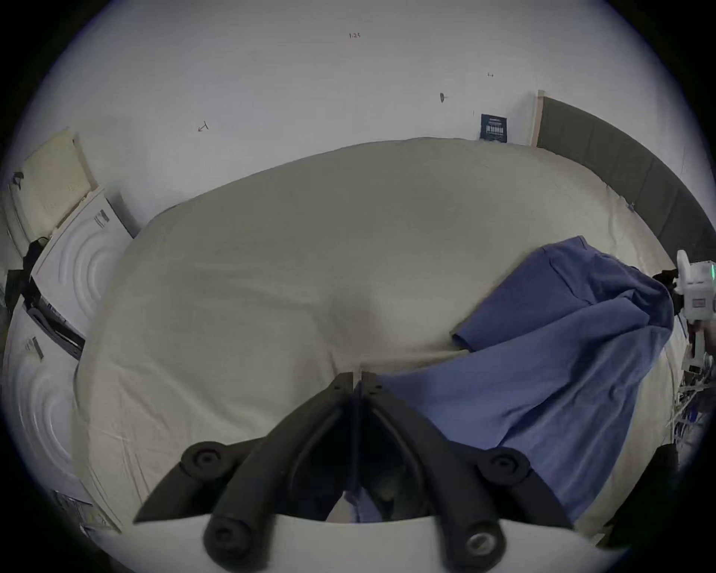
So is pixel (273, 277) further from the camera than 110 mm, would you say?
Yes
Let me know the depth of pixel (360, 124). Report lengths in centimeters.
67.0 cm
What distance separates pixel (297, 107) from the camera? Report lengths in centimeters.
57.8 cm
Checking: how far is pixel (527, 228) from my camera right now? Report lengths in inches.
11.2 in
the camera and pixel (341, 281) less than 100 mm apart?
No
